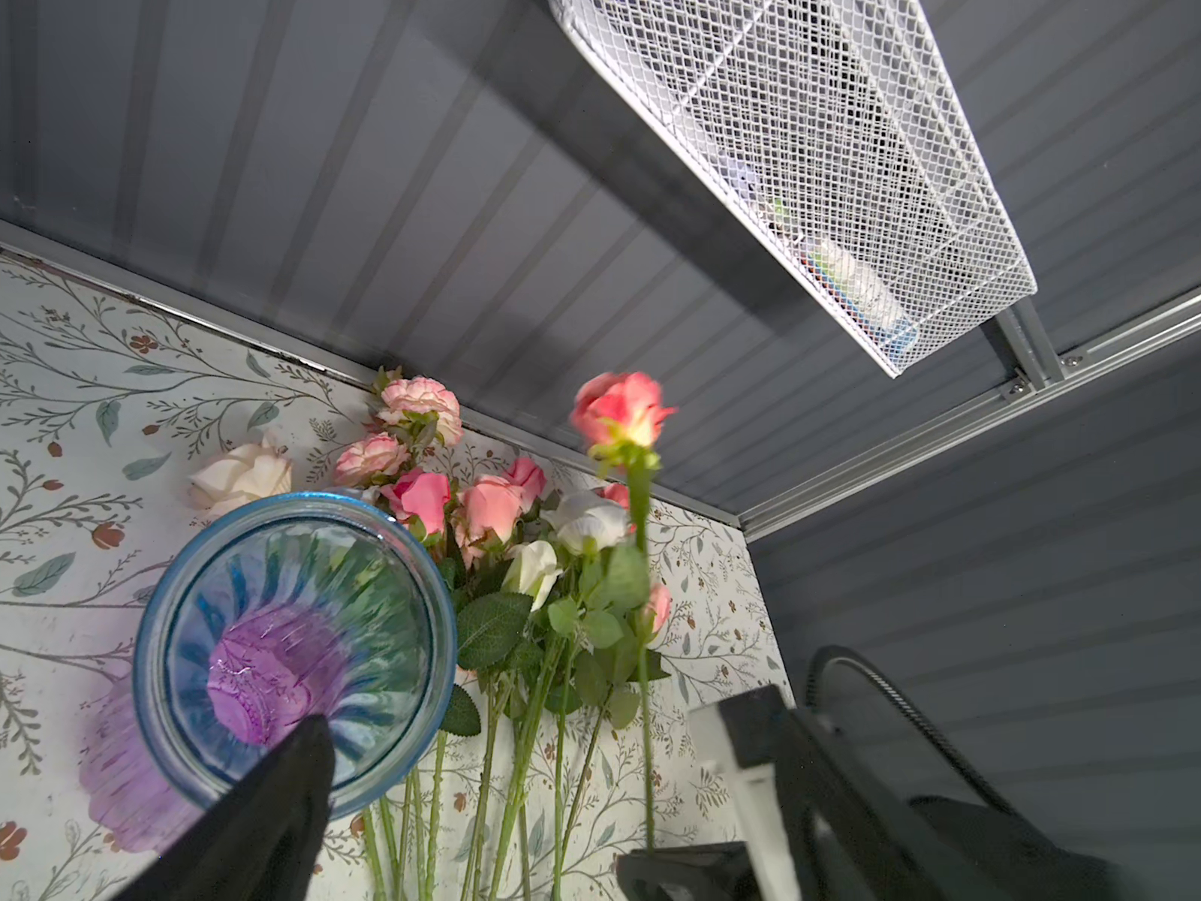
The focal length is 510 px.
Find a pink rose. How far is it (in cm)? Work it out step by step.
Position in the image: (375, 455)
Edge pixels: (335, 469), (403, 447)
Span in pixels = sqrt((403 - 335)^2 + (469 - 447)^2) = 71 px
Physical span: about 5.5 cm
Distance = focal length * physical span / span in pixels = 510 * 5.5 / 71 = 39.5 cm
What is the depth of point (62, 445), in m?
0.327
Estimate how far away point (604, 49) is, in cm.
22.8
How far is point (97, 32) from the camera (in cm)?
30.5
